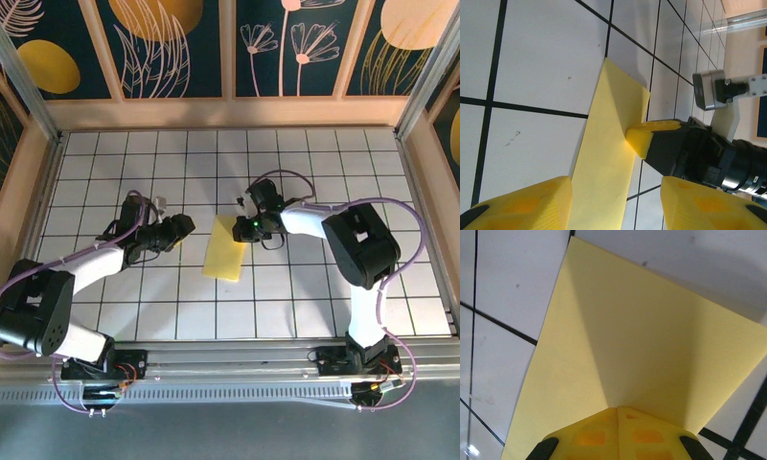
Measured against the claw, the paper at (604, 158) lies left.
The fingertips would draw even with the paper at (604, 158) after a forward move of 95 mm.
